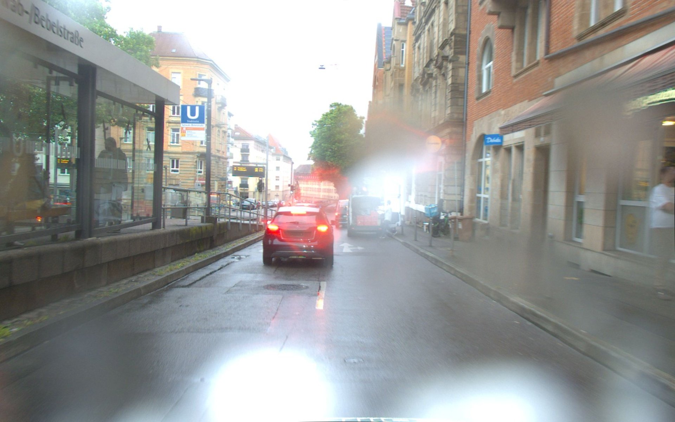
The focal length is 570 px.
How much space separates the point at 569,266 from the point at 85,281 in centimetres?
974

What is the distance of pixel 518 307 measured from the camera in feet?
27.2

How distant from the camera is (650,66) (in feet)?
28.4

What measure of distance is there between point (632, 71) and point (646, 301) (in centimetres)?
358

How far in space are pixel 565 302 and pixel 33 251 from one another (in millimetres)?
7259

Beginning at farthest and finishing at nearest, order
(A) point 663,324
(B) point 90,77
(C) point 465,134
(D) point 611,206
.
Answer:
1. (C) point 465,134
2. (D) point 611,206
3. (B) point 90,77
4. (A) point 663,324

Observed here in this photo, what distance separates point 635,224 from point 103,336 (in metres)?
9.38

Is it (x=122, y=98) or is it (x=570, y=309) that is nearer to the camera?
(x=570, y=309)

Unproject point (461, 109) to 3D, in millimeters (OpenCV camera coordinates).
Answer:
(5411, -4295, 25968)

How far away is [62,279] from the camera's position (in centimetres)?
738

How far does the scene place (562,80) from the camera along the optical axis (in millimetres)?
13444

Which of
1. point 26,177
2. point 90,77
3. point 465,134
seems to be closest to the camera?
point 26,177

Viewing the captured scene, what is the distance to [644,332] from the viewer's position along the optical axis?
20.9ft

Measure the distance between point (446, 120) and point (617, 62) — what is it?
1522 cm

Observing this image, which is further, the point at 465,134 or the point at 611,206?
the point at 465,134

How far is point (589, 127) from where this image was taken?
11898 millimetres

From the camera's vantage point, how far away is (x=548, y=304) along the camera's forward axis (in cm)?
806

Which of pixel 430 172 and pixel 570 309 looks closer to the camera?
pixel 570 309

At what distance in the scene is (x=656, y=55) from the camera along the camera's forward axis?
9023mm

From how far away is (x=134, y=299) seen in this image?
8.87 meters

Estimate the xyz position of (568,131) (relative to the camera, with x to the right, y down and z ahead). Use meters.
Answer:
(5.16, -1.66, 13.00)

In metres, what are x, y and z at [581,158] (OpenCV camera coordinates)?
(5.38, -1.05, 12.79)

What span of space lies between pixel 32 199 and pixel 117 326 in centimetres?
189
